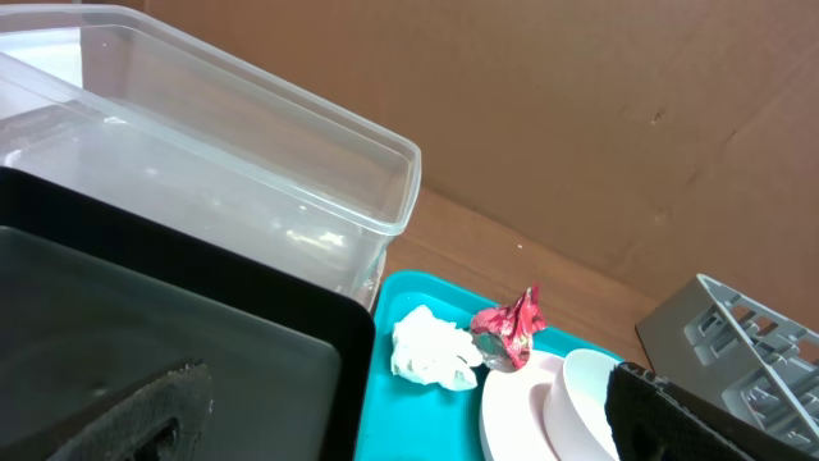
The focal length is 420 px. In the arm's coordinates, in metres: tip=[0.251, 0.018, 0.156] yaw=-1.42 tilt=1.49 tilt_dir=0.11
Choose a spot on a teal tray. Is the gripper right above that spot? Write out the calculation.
Teal tray: at (419, 418)
Where the gripper would land: below the image
Offset right in the image ≈ 0.085 m
Offset up in the image ≈ 0.116 m
Image right, in the arm's axes = (cos(yaw), sin(yaw)) = (cos(-1.42), sin(-1.42)) = (0.150, -0.989)
Image up, in the arm's axes = (-sin(yaw), cos(yaw)) = (0.989, 0.150)
Move = offset right × image right + offset up × image up = 0.085 × (0.150, -0.989) + 0.116 × (0.989, 0.150) = (0.127, -0.067) m
New position = tip + move = (0.251, 0.018) + (0.127, -0.067) = (0.378, -0.049) m
Distance to move = √(0.127² + (-0.067)²) = 0.144 m
Lined up (within 0.02 m)? 0.144 ≥ 0.02, so no
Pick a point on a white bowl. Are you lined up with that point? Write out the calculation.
White bowl: at (576, 423)
Where the gripper would land: below the image
Offset right in the image ≈ 0.178 m
Offset up in the image ≈ 0.107 m
Image right, in the arm's axes = (cos(yaw), sin(yaw)) = (cos(-1.42), sin(-1.42)) = (0.150, -0.989)
Image up, in the arm's axes = (-sin(yaw), cos(yaw)) = (0.989, 0.150)
Move = offset right × image right + offset up × image up = 0.178 × (0.150, -0.989) + 0.107 × (0.989, 0.150) = (0.133, -0.160) m
New position = tip + move = (0.251, 0.018) + (0.133, -0.160) = (0.384, -0.142) m
Distance to move = √(0.133² + (-0.160)²) = 0.208 m
Lined up (within 0.02 m)? 0.208 ≥ 0.02, so no
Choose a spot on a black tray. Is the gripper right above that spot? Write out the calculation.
Black tray: at (118, 296)
Where the gripper would land: below the image
Offset right in the image ≈ -0.128 m
Offset up in the image ≈ 0.139 m
Image right, in the arm's axes = (cos(yaw), sin(yaw)) = (cos(-1.42), sin(-1.42)) = (0.150, -0.989)
Image up, in the arm's axes = (-sin(yaw), cos(yaw)) = (0.989, 0.150)
Move = offset right × image right + offset up × image up = -0.128 × (0.150, -0.989) + 0.139 × (0.989, 0.150) = (0.118, 0.147) m
New position = tip + move = (0.251, 0.018) + (0.118, 0.147) = (0.369, 0.165) m
Distance to move = √(0.118² + 0.147²) = 0.189 m
Lined up (within 0.02 m)? 0.189 ≥ 0.02, so no
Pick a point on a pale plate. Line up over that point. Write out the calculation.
Pale plate: at (513, 430)
Where the gripper would land: below the image
Offset right in the image ≈ 0.158 m
Offset up in the image ≈ 0.120 m
Image right, in the arm's axes = (cos(yaw), sin(yaw)) = (cos(-1.42), sin(-1.42)) = (0.150, -0.989)
Image up, in the arm's axes = (-sin(yaw), cos(yaw)) = (0.989, 0.150)
Move = offset right × image right + offset up × image up = 0.158 × (0.150, -0.989) + 0.120 × (0.989, 0.150) = (0.142, -0.138) m
New position = tip + move = (0.251, 0.018) + (0.142, -0.138) = (0.393, -0.120) m
Distance to move = √(0.142² + (-0.138)²) = 0.198 m
Lined up before the move (within 0.02 m)? 0.198 ≥ 0.02, so no
